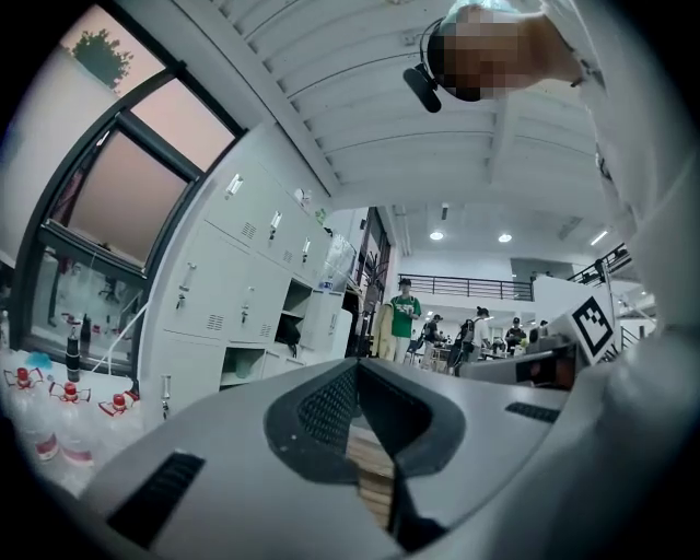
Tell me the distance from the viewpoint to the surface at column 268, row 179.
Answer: 0.755 metres or so.
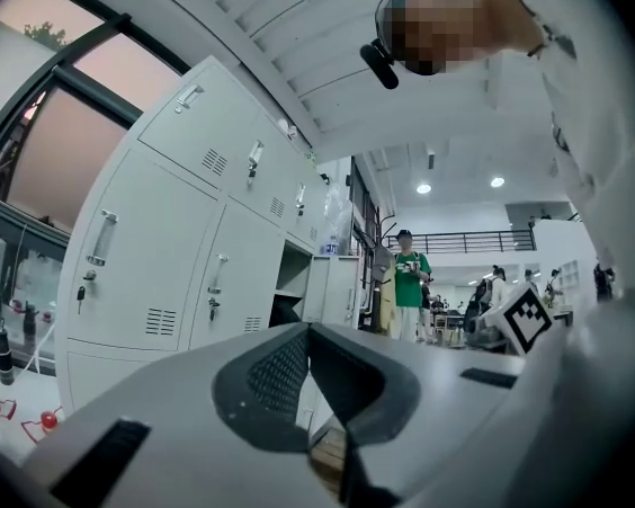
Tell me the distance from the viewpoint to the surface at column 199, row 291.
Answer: 0.376 metres or so.
